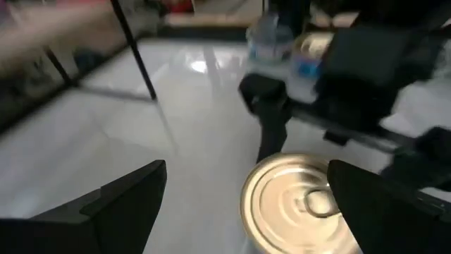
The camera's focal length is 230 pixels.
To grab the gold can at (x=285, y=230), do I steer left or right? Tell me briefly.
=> Right!
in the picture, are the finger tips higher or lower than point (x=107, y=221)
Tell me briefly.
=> The finger tips are higher in the picture.
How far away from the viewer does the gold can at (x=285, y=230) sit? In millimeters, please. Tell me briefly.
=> Estimated at 150mm.
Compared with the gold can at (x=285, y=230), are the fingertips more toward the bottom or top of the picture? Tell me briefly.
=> The fingertips are nearer the top of the picture than the gold can at (x=285, y=230).
